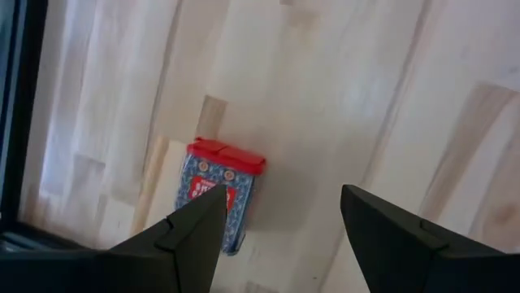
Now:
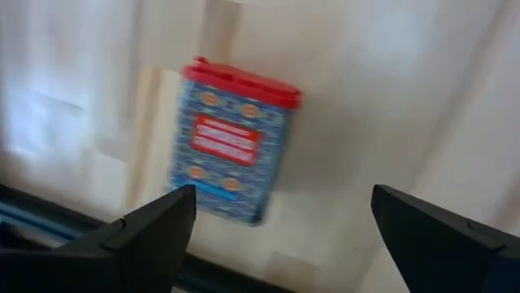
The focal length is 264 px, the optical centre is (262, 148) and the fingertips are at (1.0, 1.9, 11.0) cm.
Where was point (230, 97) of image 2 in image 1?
[217, 166]
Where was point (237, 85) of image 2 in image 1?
[222, 158]
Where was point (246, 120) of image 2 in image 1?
[227, 181]
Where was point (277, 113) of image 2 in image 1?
[247, 177]
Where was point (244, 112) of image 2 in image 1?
[226, 176]
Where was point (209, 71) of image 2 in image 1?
[204, 148]
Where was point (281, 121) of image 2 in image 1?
[250, 182]
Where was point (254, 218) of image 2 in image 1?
[232, 249]
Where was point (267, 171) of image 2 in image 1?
[240, 215]
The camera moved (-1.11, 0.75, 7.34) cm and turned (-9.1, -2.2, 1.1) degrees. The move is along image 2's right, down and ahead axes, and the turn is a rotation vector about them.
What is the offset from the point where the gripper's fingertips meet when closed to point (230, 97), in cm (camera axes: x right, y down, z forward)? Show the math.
In image 1: (217, 166)
Lens distortion: small
Corrected for the turn = (217, 166) rotated by (9.1, 2.2, -1.1) degrees = (227, 125)
Disparity in y = 125 - 97 = 28 px
Pixels from centre = 125 - 148 = -23 px
Depth = (focal length × move down - pixels from centre × move ahead) / disparity = (264 × 0.75 - (-23) × 7.34) / 28 = (198 - (-168.82)) / 28 = 366.82 / 28 = 13.1 cm
Right of the camera = (x - centre x) × depth / focal length = (230 - 262) × 13.1 / 264 = -1.6 cm
Down from the camera = (y - centre y) × depth / focal length = (97 - 148) × 13.1 / 264 = -2.5 cm
From the fingertips = (right, down, depth) - fingertips = (-1.6, -2.5, 13.1) - (1.0, 1.9, 11.0) = (-2.6, -4.4, 2.1) cm
Would closing now pinch that exact spot? no
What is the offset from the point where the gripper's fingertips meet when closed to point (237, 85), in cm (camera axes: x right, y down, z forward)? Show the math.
In image 1: (222, 158)
Lens distortion: small
Corrected for the turn = (222, 158) rotated by (9.1, 2.2, -1.1) degrees = (232, 117)
Disparity in y = 117 - 85 = 32 px
Pixels from centre = 117 - 148 = -31 px
Depth = (focal length × move down - pixels from centre × move ahead) / disparity = (264 × 0.75 - (-31) × 7.34) / 32 = (198 - (-227.54)) / 32 = 425.54 / 32 = 13.3 cm
Right of the camera = (x - centre x) × depth / focal length = (237 - 262) × 13.3 / 264 = -1.3 cm
Down from the camera = (y - centre y) × depth / focal length = (85 - 148) × 13.3 / 264 = -3.2 cm
From the fingertips = (right, down, depth) - fingertips = (-1.3, -3.2, 13.3) - (1.0, 1.9, 11.0) = (-2.3, -5.1, 2.3) cm
Would closing now pinch that exact spot? no
